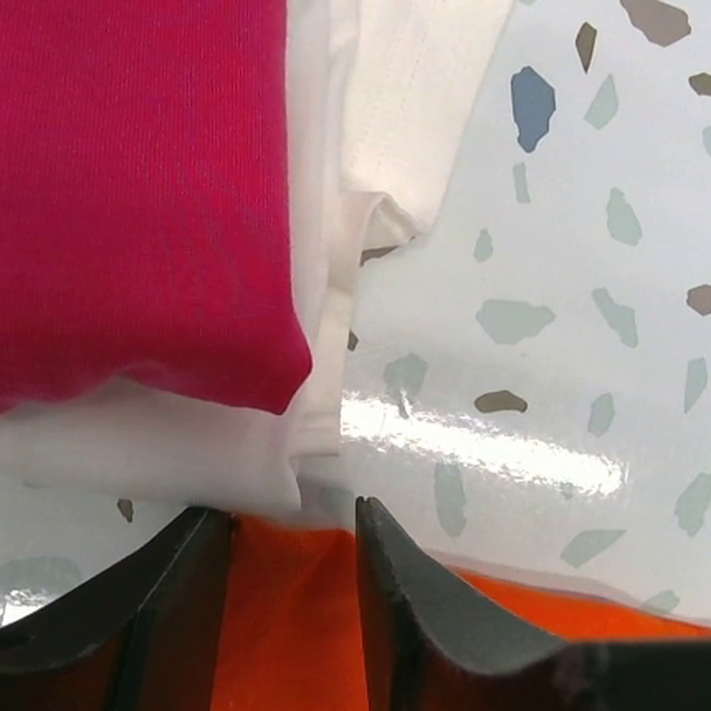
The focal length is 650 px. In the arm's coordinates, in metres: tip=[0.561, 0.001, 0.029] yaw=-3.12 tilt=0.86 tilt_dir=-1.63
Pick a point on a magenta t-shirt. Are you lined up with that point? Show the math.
Magenta t-shirt: at (35, 199)
Spot straight below the gripper: (290, 508)
Offset right in the picture ≈ -0.040 m
Offset up in the picture ≈ 0.052 m
Picture right, in the arm's axes = (cos(yaw), sin(yaw)) = (cos(-3.12), sin(-3.12)) = (-1.000, -0.022)
Picture up, in the arm's axes = (-sin(yaw), cos(yaw)) = (0.022, -1.000)
Move = offset right * picture right + offset up * picture up = -0.040 * (-1.000, -0.022) + 0.052 * (0.022, -1.000) = (0.041, -0.051) m
Target = tip + move = (0.561, 0.001) + (0.041, -0.051) = (0.602, -0.050) m
Distance to move = sqrt(0.041^2 + (-0.051)^2) = 0.065 m
Lined up (within 0.02 m)? 0.065 >= 0.02, so no
